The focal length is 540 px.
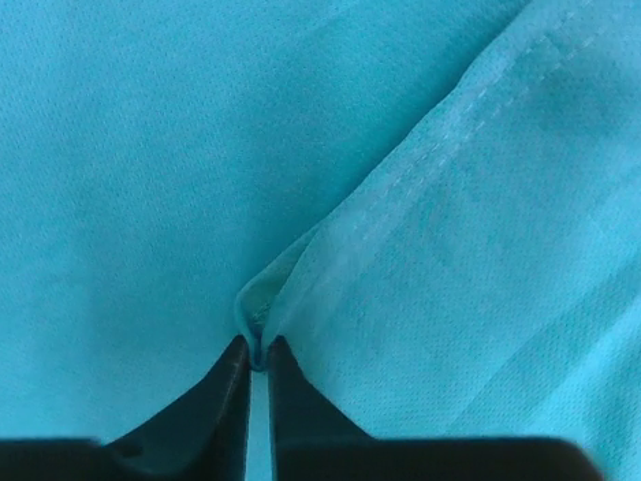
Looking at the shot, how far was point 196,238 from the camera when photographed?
0.14 meters

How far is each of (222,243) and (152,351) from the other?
1.50 inches

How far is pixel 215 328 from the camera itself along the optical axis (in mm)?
147

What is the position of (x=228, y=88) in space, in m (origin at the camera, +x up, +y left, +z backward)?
(0.036, 0.022, -0.128)

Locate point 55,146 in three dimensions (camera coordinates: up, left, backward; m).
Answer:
(0.023, 0.065, -0.127)

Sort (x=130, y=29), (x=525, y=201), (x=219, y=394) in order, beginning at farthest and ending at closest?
(x=525, y=201), (x=130, y=29), (x=219, y=394)

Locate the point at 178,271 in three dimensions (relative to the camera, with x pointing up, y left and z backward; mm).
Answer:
(-8, 38, -140)

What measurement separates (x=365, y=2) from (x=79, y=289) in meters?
0.10

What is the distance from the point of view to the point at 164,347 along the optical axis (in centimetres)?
14.6

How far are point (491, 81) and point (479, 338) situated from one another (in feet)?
0.23

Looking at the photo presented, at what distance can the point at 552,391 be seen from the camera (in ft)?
0.53

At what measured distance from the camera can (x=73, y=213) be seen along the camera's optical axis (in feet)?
0.43

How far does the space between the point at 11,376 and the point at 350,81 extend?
0.12m

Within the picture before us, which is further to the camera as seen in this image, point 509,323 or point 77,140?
point 509,323

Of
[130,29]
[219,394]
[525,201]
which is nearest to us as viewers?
[219,394]

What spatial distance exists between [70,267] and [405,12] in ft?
0.34

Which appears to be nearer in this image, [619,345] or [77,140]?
[77,140]

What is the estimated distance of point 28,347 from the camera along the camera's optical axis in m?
0.14

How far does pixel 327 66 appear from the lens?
0.423 feet

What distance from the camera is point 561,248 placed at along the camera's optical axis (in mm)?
148

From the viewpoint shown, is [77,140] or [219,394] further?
[77,140]

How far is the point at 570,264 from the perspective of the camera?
15.0 cm

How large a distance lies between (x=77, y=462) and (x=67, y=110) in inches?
4.43
